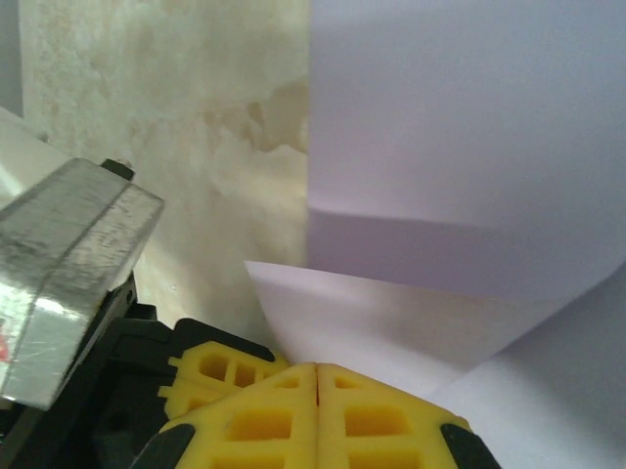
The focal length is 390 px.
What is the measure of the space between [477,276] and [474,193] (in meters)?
0.022

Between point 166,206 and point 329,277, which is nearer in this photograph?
point 329,277

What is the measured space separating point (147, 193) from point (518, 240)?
92mm

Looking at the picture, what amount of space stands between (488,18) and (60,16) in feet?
1.337

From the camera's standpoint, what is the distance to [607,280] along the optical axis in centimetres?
8.3

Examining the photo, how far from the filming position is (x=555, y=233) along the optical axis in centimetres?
8.9

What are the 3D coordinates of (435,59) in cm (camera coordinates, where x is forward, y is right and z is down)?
(10.6, 3.4, -5.0)

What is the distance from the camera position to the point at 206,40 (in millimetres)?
185

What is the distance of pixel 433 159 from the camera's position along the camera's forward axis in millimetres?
109

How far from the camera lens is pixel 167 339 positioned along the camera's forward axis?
5.19 inches

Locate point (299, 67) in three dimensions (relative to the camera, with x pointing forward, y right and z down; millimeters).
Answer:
(143, -5, -64)

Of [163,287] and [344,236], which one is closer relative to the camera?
[344,236]

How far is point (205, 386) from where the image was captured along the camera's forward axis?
0.407ft

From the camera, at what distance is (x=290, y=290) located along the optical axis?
0.508ft

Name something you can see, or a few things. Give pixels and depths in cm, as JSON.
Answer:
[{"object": "grey metal block", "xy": [68, 254], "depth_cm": 7.0}]

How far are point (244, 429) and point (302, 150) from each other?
10.1 cm

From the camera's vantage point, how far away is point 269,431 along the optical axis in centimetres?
7.3

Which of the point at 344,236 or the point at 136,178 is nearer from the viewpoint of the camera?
the point at 344,236
